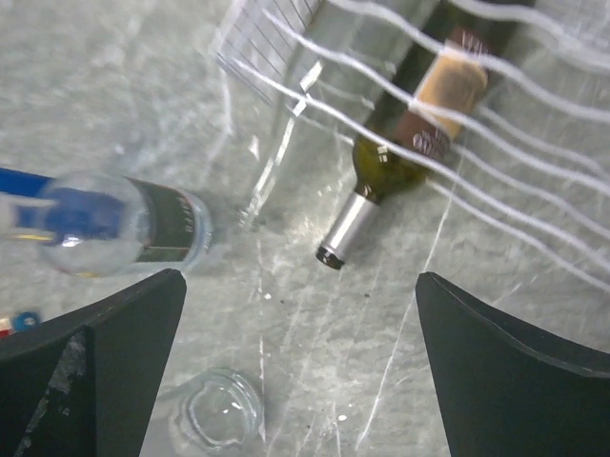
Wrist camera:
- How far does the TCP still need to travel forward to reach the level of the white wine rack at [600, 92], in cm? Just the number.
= 25
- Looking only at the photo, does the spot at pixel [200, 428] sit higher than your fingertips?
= nope
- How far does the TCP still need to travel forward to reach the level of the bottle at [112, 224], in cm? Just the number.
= 13
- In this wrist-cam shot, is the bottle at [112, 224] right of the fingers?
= nope
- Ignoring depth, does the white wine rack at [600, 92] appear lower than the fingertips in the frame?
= nope
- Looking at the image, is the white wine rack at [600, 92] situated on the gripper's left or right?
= right
